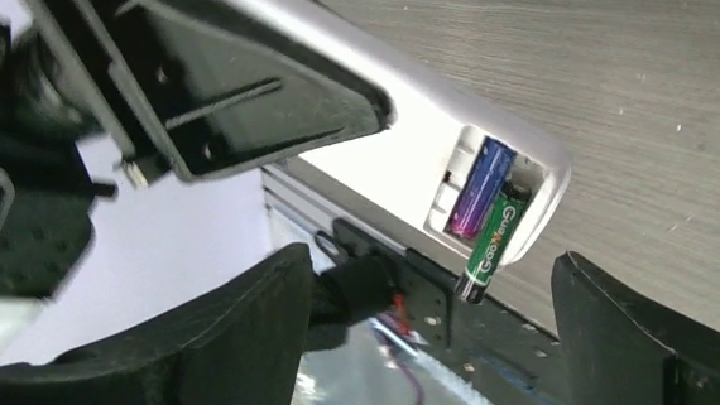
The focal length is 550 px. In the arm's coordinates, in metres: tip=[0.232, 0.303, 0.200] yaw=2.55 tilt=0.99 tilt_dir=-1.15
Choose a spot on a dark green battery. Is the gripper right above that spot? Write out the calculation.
Dark green battery: pixel (512, 201)
Where the gripper would land: (527, 220)
Error right in the picture ≈ -0.003 m
Error up in the picture ≈ 0.006 m
Picture right, in the arm's axes = (cos(yaw), sin(yaw)) = (cos(2.55), sin(2.55)) = (-0.830, 0.558)
Picture up, in the arm's axes = (-sin(yaw), cos(yaw)) = (-0.558, -0.830)
Move = error right × picture right + error up × picture up = -0.003 × (-0.830, 0.558) + 0.006 × (-0.558, -0.830) = (-0.001, -0.007) m
Goal = tip + move = (0.232, 0.303) + (-0.001, -0.007) = (0.231, 0.296) m
Distance to move = √((-0.001)² + (-0.007)²) = 0.007 m
Lined up (within 0.02 m)? 0.007 < 0.02, so yes
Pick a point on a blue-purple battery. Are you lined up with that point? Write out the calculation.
Blue-purple battery: pixel (493, 163)
Where the gripper would land: (527, 220)
Error right in the picture ≈ -0.009 m
Error up in the picture ≈ 0.018 m
Picture right, in the arm's axes = (cos(yaw), sin(yaw)) = (cos(2.55), sin(2.55)) = (-0.830, 0.558)
Picture up, in the arm's axes = (-sin(yaw), cos(yaw)) = (-0.558, -0.830)
Move = error right × picture right + error up × picture up = -0.009 × (-0.830, 0.558) + 0.018 × (-0.558, -0.830) = (-0.003, -0.020) m
Goal = tip + move = (0.232, 0.303) + (-0.003, -0.020) = (0.229, 0.283) m
Distance to move = √((-0.003)² + (-0.020)²) = 0.02022 m
Lined up (within 0.02 m)? 0.02022 ≥ 0.02, so no
